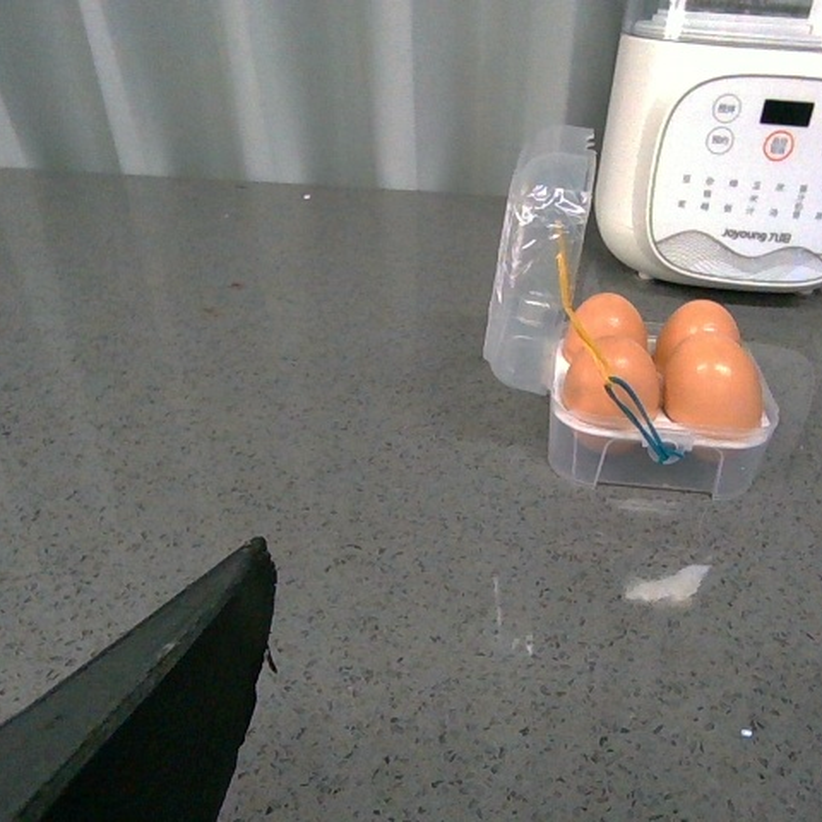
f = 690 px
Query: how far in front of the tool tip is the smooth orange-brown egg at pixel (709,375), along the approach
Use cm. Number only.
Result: 18
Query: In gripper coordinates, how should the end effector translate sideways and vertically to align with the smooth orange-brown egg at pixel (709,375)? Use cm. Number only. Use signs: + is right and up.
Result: +8, -6
